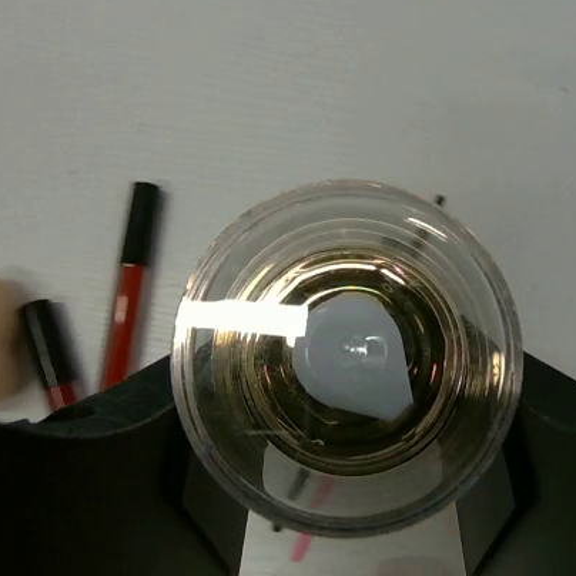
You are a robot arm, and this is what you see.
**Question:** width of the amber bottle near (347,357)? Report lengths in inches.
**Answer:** 1.7 inches

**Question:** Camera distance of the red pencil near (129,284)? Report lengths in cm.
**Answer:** 24.5 centimetres

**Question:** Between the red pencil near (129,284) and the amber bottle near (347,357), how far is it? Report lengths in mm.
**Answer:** 203 millimetres

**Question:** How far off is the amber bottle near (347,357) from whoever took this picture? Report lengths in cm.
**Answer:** 6.6 centimetres

